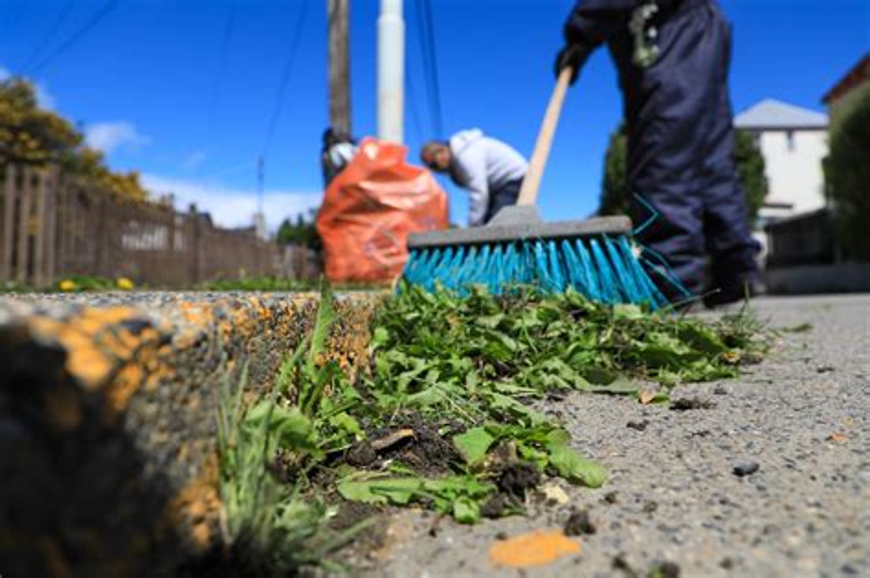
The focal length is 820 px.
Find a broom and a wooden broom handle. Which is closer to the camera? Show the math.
Broom: at (536, 244), depth ≈ 139.7 cm
Wooden broom handle: at (544, 142), depth ≈ 168.6 cm
Comparison: 139.7 < 168.6
Closer: broom
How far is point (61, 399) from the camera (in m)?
0.774
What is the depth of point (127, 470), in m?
0.794
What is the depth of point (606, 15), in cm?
176.9
